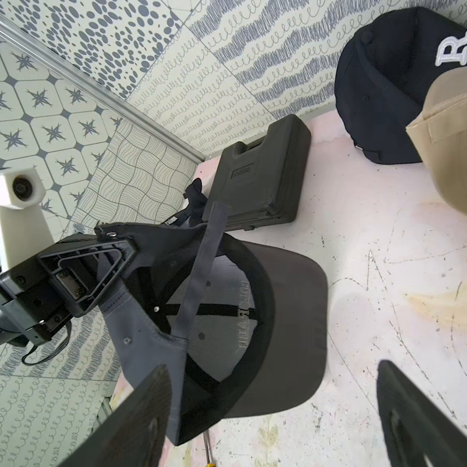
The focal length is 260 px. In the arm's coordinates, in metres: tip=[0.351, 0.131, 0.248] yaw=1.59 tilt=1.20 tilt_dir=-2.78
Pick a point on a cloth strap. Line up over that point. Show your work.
Cloth strap: at (203, 263)
Where the gripper would land: (438, 408)
Gap right in the image ≈ -0.109 m
Gap up in the image ≈ 0.095 m
Image right, in the arm's axes = (cos(yaw), sin(yaw)) = (cos(1.59), sin(1.59)) = (-0.019, 1.000)
Image up, in the arm's axes = (-sin(yaw), cos(yaw)) = (-1.000, -0.019)
Move = gap right · image right + gap up · image up = -0.109 · (-0.019, 1.000) + 0.095 · (-1.000, -0.019) = (-0.093, -0.111) m
Goal = tip + move = (0.351, 0.131) + (-0.093, -0.111) = (0.258, 0.020) m
Length of the move = √((-0.093)² + (-0.111)²) = 0.145 m
Already lined up (within 0.02 m)? 0.145 ≥ 0.02, so no
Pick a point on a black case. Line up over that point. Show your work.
Black case: at (263, 173)
Where the gripper would land: (438, 408)
Gap right in the image ≈ -0.159 m
Gap up in the image ≈ 0.333 m
Image right, in the arm's axes = (cos(yaw), sin(yaw)) = (cos(1.59), sin(1.59)) = (-0.019, 1.000)
Image up, in the arm's axes = (-sin(yaw), cos(yaw)) = (-1.000, -0.019)
Move = gap right · image right + gap up · image up = -0.159 · (-0.019, 1.000) + 0.333 · (-1.000, -0.019) = (-0.330, -0.165) m
Goal = tip + move = (0.351, 0.131) + (-0.330, -0.165) = (0.021, -0.034) m
Length of the move = √((-0.330)² + (-0.165)²) = 0.369 m
Already lined up (within 0.02 m)? 0.369 ≥ 0.02, so no
